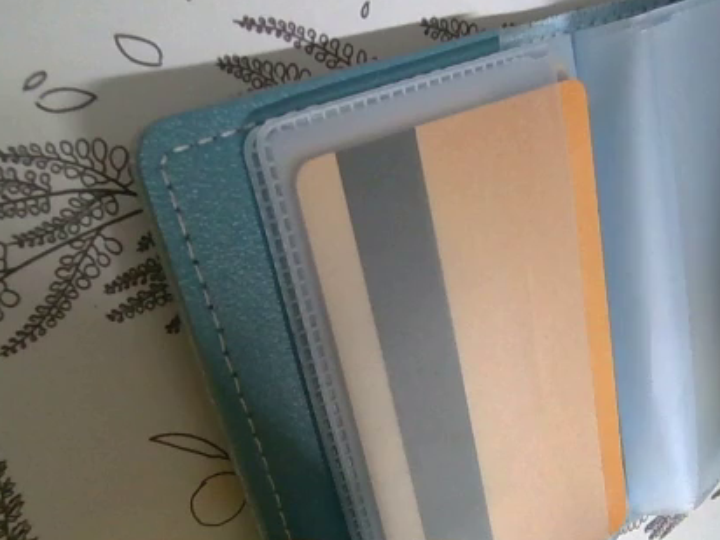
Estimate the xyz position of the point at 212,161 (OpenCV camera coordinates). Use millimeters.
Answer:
(-17, -12, 78)

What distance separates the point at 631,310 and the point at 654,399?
20 mm

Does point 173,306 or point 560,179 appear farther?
point 560,179

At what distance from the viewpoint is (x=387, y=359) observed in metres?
0.092

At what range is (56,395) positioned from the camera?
0.079 m

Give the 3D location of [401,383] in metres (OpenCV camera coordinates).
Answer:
(0.006, 0.016, 0.093)

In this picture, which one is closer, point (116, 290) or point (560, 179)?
point (116, 290)

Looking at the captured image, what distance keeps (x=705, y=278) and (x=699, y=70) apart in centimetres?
3.7

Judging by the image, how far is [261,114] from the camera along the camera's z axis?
0.082 metres

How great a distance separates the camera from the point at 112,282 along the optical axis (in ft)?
0.265

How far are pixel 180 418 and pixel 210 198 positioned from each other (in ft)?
0.097

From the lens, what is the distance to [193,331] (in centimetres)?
7.9

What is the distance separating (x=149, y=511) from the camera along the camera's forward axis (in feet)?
0.283

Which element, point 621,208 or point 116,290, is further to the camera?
point 621,208

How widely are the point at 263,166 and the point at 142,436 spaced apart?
3.7cm

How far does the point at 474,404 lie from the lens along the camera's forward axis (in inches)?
4.00

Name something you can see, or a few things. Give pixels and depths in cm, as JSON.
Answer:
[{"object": "orange-tan credit card", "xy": [493, 324], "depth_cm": 10.2}]

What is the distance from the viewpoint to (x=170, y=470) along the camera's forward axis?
0.287 feet
